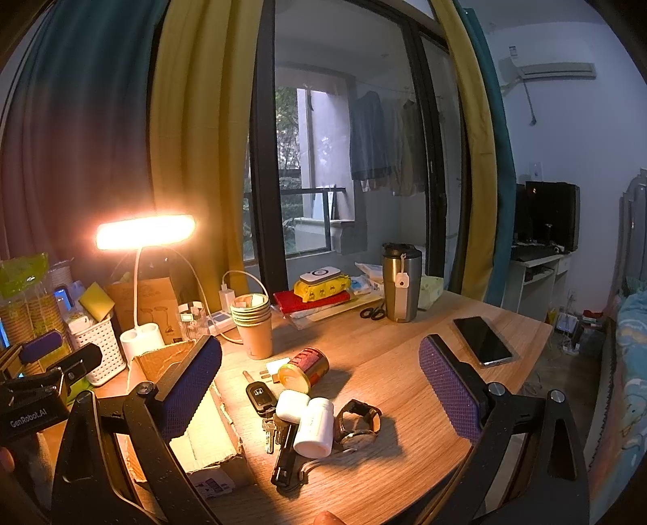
How far back from the lens is the spot at [389, 128]? Measure in millimeters.
1122 millimetres
How far back from the lens is the spot at [290, 159]? Measure in millimeters.
799 millimetres
How far back from the lens is the spot at [261, 220]? Measure in millimeters.
718 millimetres
How far back from the lens is the spot at [433, 185]? Measure in millimeters.
1071 millimetres
How far back from the lens is the spot at [379, 401]? Measure in millimeters.
312 millimetres
How far back from the lens is the spot at [211, 415]? Measure in millimeters.
286 millimetres
Camera distance of the spot at [206, 193]? Measure in millimeters.
533 millimetres
Not the pixel distance, the real one: how far is the spot at [211, 415] from the spot at [261, 220]? Measure in millimeters.
555 millimetres
